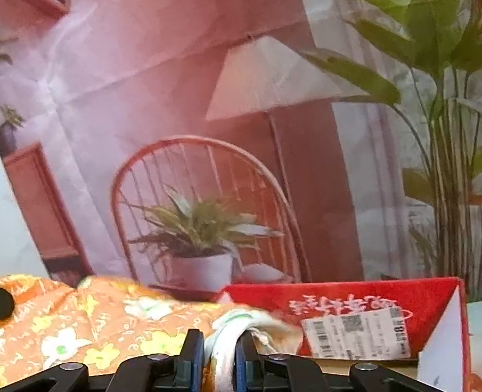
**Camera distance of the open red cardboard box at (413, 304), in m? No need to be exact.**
0.42 metres

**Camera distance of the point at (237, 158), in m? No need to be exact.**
0.74 metres

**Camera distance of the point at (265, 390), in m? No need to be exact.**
0.09 metres

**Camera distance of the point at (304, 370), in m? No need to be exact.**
0.09 metres

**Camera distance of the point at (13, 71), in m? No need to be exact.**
0.87 metres

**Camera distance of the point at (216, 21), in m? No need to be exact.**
0.65 metres

